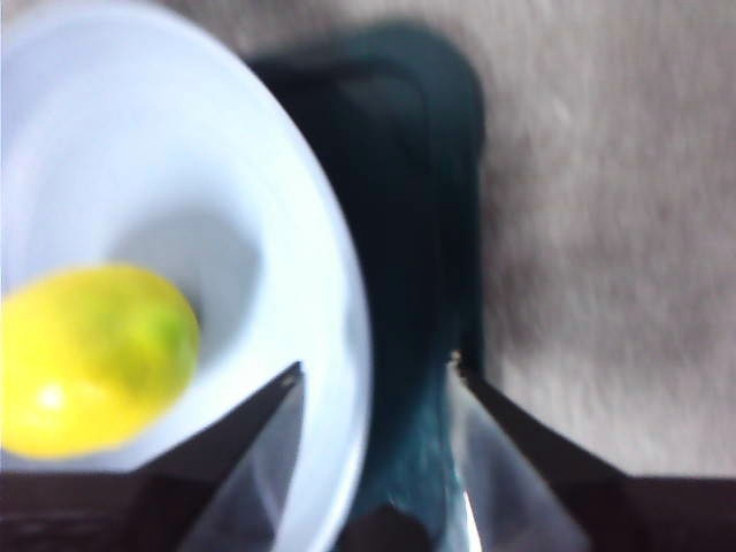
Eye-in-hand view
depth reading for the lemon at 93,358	13.0 centimeters.
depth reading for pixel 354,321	13.6 centimeters.
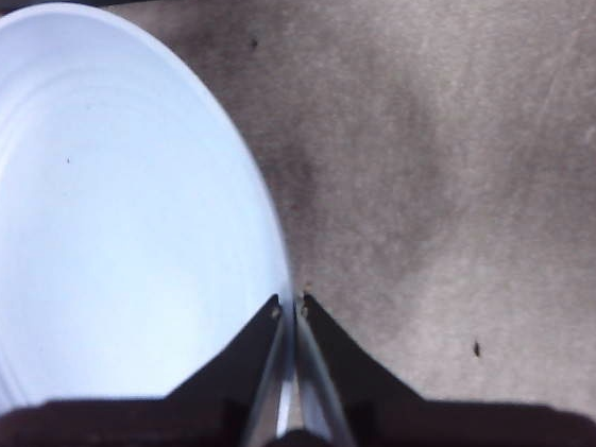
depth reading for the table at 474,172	19.1 centimeters.
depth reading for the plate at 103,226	18.4 centimeters.
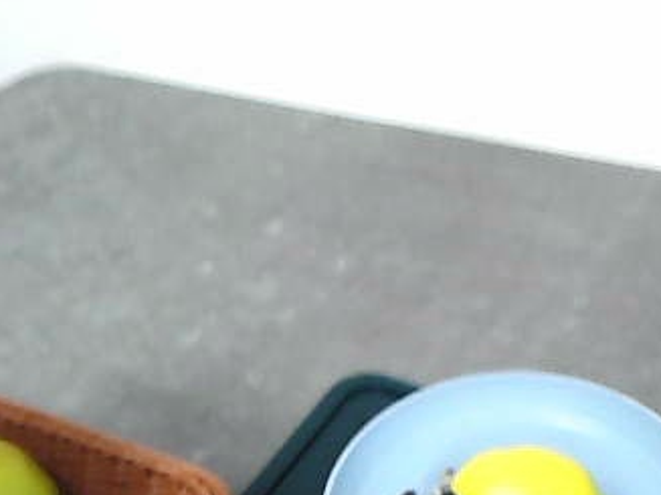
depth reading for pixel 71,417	58.7 centimeters.
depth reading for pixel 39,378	62.7 centimeters.
